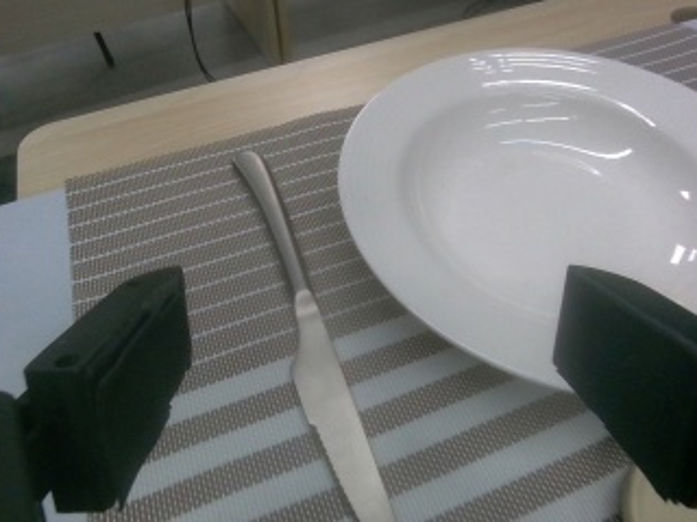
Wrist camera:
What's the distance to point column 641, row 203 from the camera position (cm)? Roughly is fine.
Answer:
25 cm
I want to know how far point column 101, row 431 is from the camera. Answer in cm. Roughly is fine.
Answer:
6 cm
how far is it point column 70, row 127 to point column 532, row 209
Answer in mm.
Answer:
313 mm
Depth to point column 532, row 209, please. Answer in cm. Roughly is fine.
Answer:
25 cm
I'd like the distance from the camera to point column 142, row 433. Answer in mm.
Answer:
74 mm
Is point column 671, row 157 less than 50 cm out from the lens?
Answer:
yes
